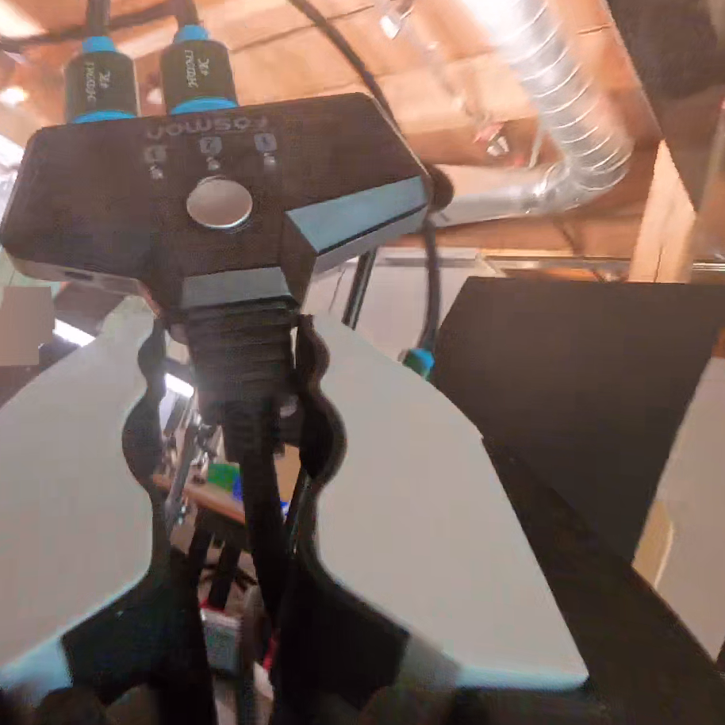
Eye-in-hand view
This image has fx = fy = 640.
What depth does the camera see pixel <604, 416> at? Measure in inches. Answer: That's 26.9 in.
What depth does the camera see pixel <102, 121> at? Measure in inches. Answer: That's 5.7 in.
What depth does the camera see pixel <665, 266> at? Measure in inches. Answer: That's 116.0 in.
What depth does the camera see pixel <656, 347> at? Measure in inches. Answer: That's 27.7 in.
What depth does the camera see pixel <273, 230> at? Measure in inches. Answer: That's 5.3 in.
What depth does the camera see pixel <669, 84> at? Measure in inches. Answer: That's 91.7 in.
